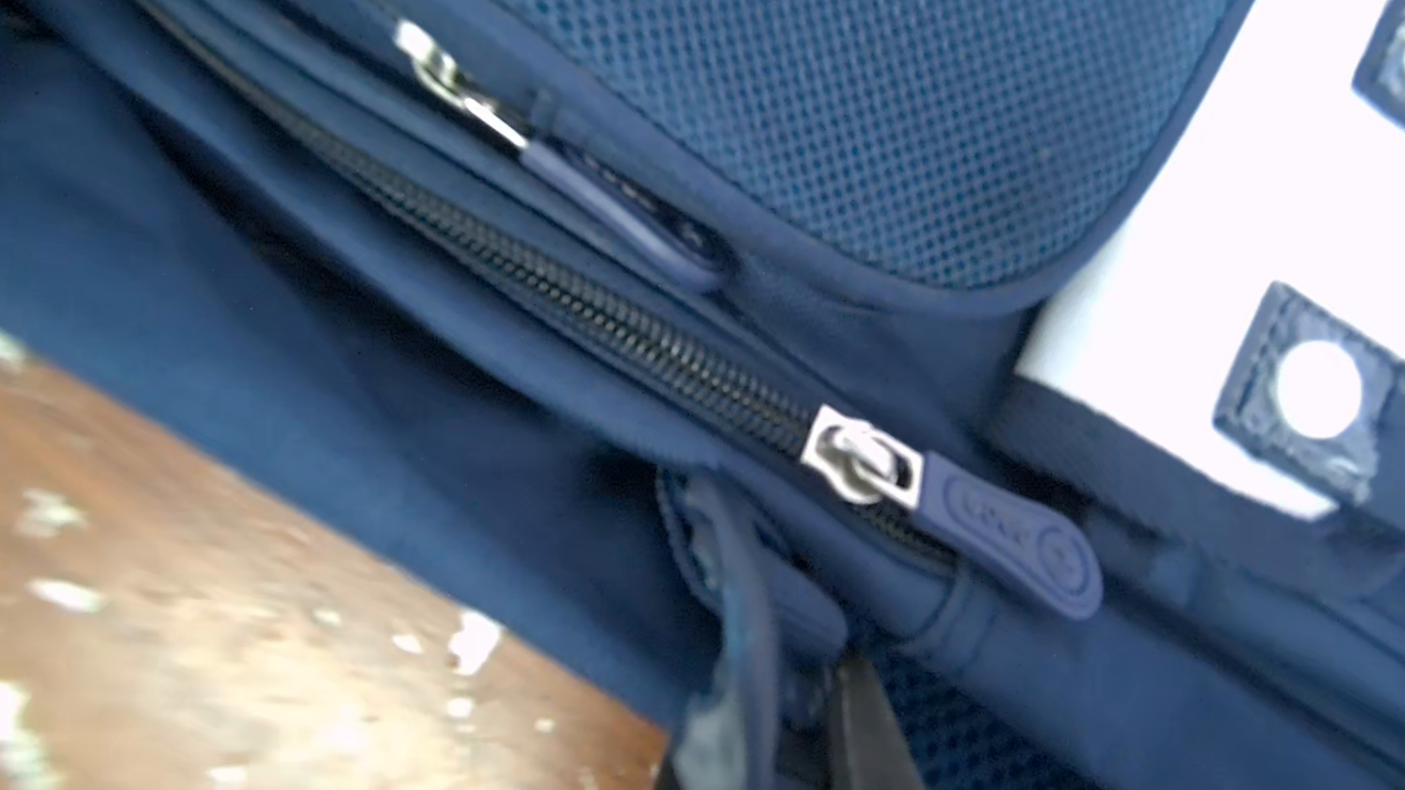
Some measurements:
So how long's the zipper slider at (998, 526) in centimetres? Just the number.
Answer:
5.1
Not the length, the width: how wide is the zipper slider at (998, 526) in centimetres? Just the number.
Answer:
1.1
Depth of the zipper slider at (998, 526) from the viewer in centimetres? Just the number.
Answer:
9.8
